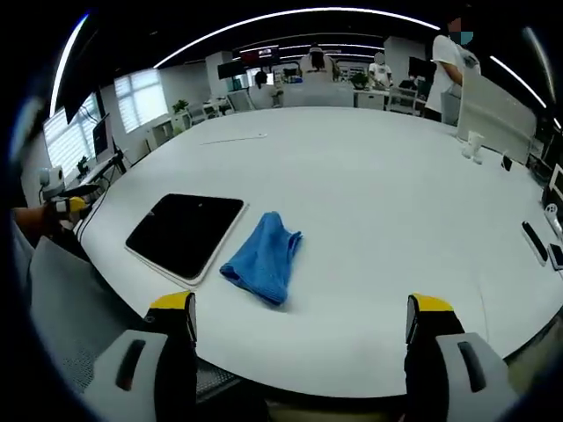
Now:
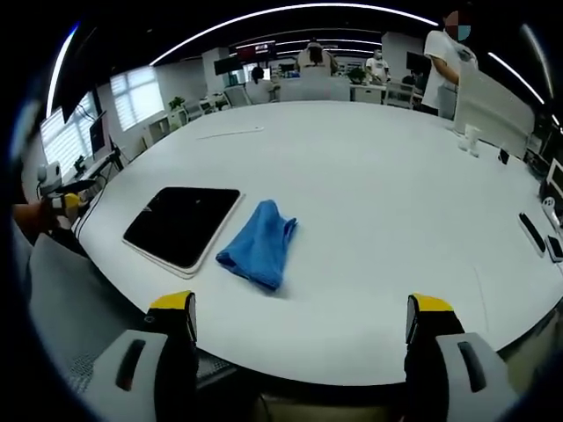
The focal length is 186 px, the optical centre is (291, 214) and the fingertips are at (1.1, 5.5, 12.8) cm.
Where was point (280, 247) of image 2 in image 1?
[284, 261]
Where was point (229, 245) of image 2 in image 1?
[232, 258]
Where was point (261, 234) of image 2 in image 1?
[264, 247]
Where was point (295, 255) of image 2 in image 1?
[299, 269]
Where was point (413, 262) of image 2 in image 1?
[414, 270]
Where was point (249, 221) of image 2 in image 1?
[253, 233]
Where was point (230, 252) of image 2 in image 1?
[234, 266]
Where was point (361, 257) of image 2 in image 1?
[364, 269]
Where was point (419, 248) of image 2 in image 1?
[421, 256]
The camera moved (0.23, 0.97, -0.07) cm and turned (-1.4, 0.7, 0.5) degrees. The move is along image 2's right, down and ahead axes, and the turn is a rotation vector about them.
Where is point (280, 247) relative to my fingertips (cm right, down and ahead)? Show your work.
In image 1: (284, 261)
Lens distortion: small
Corrected for the turn = (284, 261) rotated by (1.4, -0.7, -0.5) degrees = (282, 256)
Disparity in y = 256 - 247 = 9 px, too small to triangulate
Depth by eye ~ 20.5 cm
Right of the camera = (x - centre x) * depth / focal length = (280 - 291) * 20.5 / 186 = -1.2 cm
Down from the camera = (y - centre y) * depth / focal length = (247 - 214) * 20.5 / 186 = 3.6 cm
Offset = (right, down, depth) - fingertips = (-1.2, 3.6, 20.5) - (1.1, 5.5, 12.8) = (-2.3, -1.9, 7.7) cm
If I closed now, would that point be between the fingertips? no
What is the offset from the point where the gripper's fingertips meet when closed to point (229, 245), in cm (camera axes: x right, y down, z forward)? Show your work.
In image 1: (232, 258)
Lens distortion: small
Corrected for the turn = (232, 258) rotated by (1.4, -0.7, -0.5) degrees = (230, 254)
Disparity in y = 254 - 245 = 9 px, too small to triangulate
Depth by eye ~ 19.9 cm
Right of the camera ~ -7.0 cm
Down from the camera ~ 3.6 cm
Offset = (right, down, depth) - fingertips = (-7.0, 3.6, 19.9) - (1.1, 5.5, 12.8) = (-8.1, -1.9, 7.1) cm
If I closed now, would that point be between the fingertips? no
